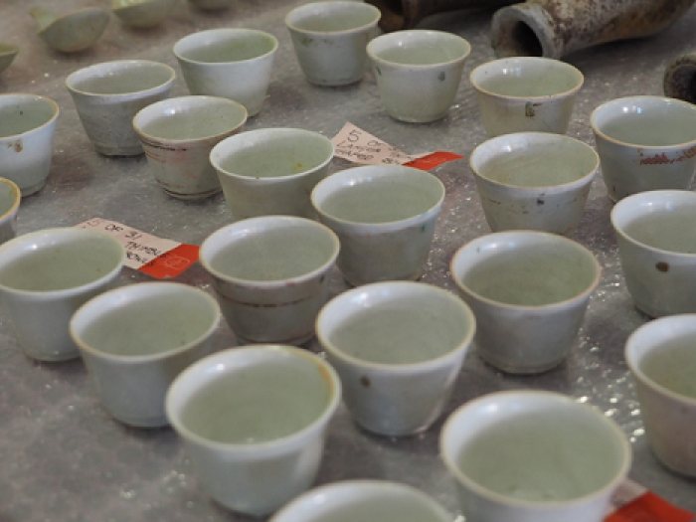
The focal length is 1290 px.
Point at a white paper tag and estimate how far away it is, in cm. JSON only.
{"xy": [132, 242], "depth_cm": 81.4}
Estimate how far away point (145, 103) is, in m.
0.915
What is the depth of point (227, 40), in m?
1.040
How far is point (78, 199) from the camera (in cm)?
88.5
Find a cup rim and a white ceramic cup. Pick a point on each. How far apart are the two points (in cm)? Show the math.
Cup rim: at (546, 398), depth ≈ 60.5 cm
White ceramic cup: at (256, 423), depth ≈ 65.1 cm
Difference across the image ≈ 14.1 cm
Depth difference = 65.1 − 60.5 = 4.6 cm
Total distance = √(difference across the image² + depth difference²) = √(14.1² + 4.6²) = 14.8 cm
